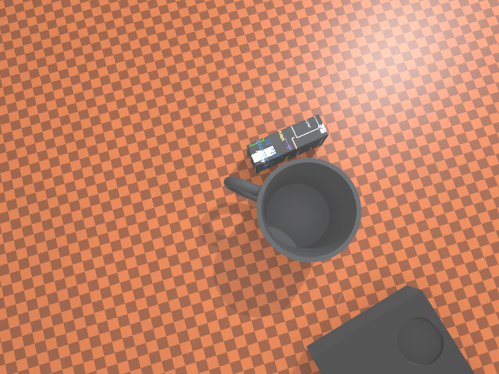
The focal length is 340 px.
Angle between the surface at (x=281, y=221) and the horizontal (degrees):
0
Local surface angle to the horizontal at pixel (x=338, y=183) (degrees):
87
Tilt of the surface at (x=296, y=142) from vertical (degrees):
90
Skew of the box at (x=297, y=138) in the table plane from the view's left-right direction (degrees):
24
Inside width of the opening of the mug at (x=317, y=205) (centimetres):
8.0
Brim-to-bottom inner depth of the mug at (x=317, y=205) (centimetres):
7.4
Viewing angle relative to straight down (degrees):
9
